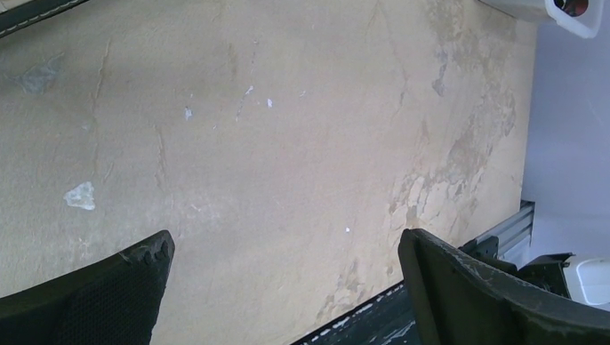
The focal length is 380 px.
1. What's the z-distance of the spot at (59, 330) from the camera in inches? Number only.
3.2
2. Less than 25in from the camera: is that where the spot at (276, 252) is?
yep
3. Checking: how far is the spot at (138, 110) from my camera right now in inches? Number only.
9.6
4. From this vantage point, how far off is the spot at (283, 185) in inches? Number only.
13.2
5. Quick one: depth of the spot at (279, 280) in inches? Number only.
13.7
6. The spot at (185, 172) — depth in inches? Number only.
10.7
